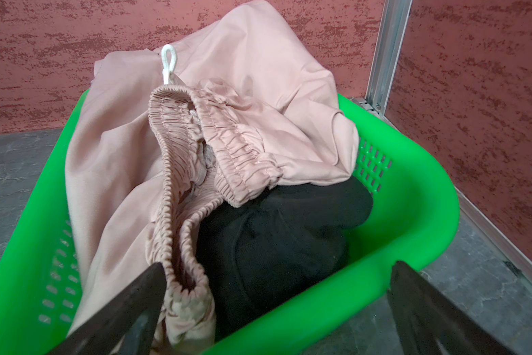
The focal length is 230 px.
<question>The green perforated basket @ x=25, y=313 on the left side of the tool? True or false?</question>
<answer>true</answer>
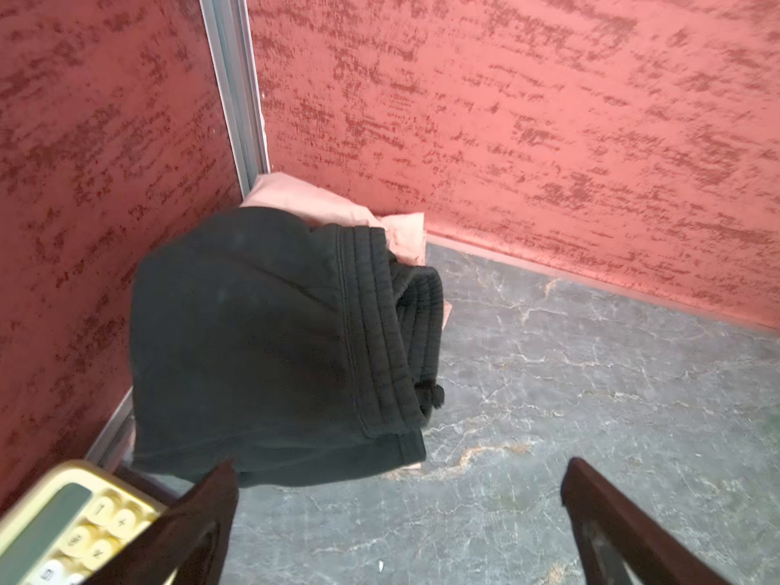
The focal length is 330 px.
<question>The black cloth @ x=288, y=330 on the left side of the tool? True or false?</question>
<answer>true</answer>
